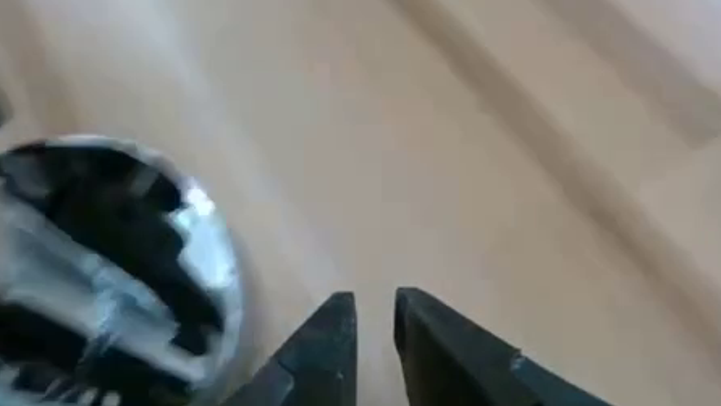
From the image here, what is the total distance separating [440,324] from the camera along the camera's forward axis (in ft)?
0.292

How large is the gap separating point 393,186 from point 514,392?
0.085 metres

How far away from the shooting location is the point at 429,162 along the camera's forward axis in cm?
14.8

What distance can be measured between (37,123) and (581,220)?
0.162m

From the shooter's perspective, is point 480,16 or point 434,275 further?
point 480,16

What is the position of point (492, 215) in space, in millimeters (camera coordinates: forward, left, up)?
(139, -34, -4)

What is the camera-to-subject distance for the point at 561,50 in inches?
6.45

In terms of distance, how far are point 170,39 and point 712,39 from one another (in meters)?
0.167

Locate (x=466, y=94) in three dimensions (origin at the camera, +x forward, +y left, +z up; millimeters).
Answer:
(158, -31, 31)

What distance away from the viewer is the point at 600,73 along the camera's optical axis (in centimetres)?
15.9

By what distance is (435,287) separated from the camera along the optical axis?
0.131 m

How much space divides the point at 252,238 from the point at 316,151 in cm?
3.1

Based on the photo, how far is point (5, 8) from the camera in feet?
0.616

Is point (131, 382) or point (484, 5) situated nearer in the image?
point (131, 382)

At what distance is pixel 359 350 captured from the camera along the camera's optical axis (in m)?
0.124

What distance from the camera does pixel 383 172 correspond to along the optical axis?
147 millimetres

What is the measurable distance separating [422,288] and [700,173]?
0.079m

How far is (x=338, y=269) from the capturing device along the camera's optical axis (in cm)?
13.4

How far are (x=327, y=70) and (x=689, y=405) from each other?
5.04 inches

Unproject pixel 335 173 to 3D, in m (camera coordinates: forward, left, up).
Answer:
(0.148, 0.007, 0.008)

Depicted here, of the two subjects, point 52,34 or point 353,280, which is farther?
point 52,34
